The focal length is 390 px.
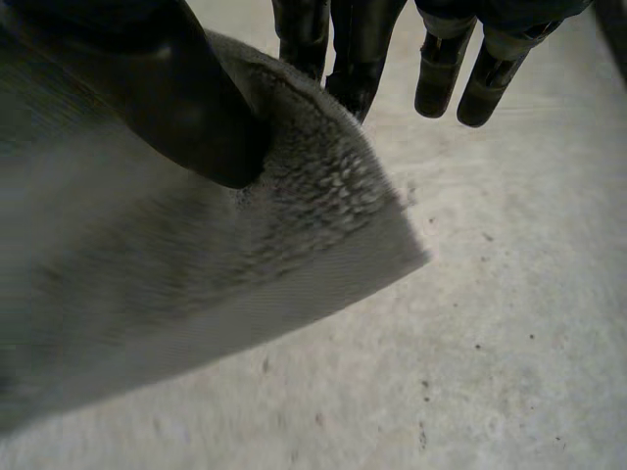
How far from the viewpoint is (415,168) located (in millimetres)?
700

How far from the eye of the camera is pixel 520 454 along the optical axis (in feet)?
1.875

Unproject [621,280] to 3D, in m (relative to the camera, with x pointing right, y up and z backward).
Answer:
(0.594, -0.093, -0.729)

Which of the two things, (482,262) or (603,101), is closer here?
(482,262)

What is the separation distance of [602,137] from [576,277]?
0.371m

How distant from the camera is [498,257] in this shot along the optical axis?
67.9 cm

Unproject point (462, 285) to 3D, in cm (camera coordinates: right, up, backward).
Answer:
(25.5, -9.0, -64.2)

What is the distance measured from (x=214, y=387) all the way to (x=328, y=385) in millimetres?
156

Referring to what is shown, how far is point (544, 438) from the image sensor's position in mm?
590

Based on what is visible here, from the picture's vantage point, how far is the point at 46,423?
436mm

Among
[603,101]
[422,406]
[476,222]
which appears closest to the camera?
[422,406]

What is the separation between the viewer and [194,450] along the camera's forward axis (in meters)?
0.477

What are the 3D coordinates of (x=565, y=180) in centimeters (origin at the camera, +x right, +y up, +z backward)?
(52.5, 10.5, -78.6)

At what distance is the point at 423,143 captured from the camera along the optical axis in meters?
0.725

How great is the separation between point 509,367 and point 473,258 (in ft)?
0.603

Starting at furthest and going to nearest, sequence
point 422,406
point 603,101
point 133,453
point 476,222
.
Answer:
1. point 603,101
2. point 476,222
3. point 422,406
4. point 133,453

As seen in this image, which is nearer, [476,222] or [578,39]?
[476,222]

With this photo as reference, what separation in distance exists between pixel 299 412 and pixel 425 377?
19.6 cm

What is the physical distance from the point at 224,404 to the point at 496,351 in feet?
1.404

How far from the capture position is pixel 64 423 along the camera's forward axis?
44.2cm

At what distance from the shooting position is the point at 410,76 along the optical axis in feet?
2.547

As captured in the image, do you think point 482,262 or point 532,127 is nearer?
point 482,262

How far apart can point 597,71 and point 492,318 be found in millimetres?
731
